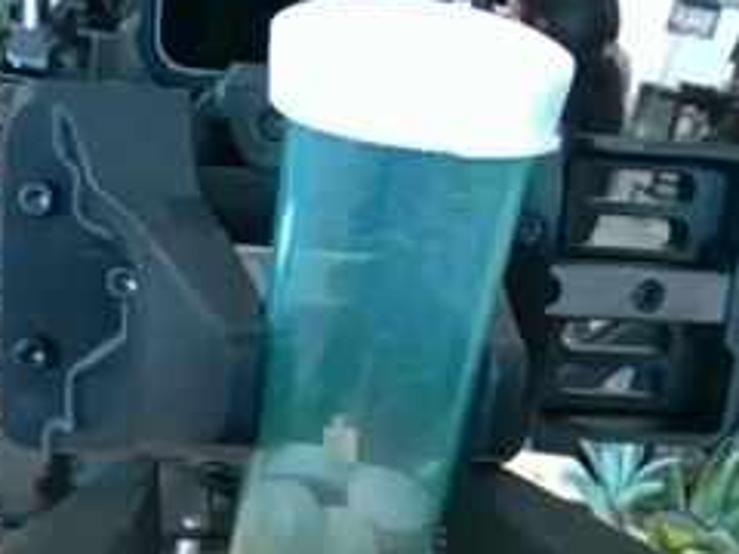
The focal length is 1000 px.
the white cap at column 414, row 75 actual length (inches): 1
